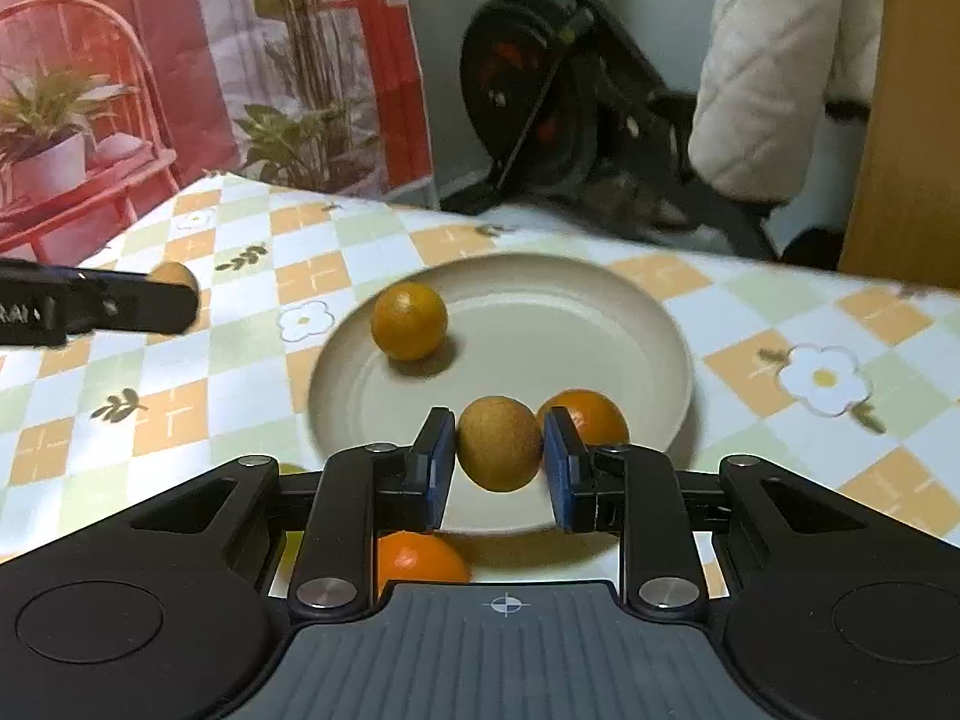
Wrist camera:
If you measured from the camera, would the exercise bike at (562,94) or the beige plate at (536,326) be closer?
The nearer one is the beige plate.
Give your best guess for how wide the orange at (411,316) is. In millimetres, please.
It measures about 43 millimetres.
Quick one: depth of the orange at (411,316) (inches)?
The orange at (411,316) sits about 12.2 inches away.
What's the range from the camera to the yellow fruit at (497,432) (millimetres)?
It's about 133 millimetres away.
